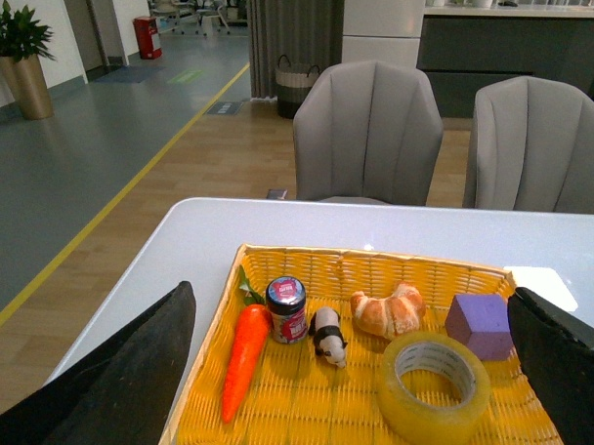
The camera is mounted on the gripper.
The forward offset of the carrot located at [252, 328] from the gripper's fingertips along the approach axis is 26.0 centimetres.
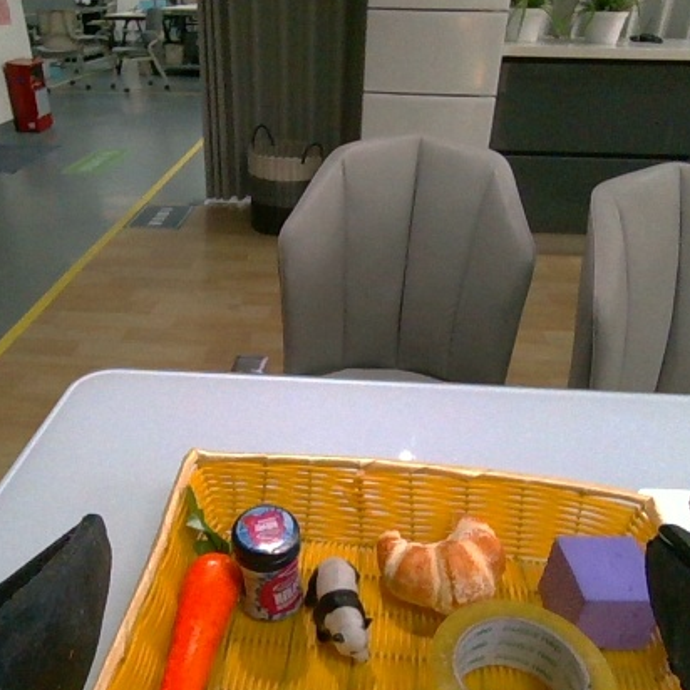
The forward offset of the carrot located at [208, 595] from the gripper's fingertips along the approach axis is 26.0 centimetres.
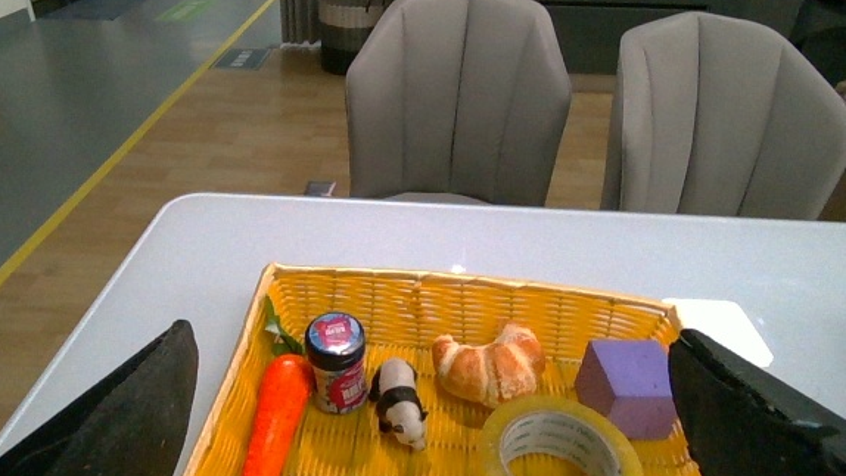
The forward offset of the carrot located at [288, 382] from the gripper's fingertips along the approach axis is 26.7 centimetres.
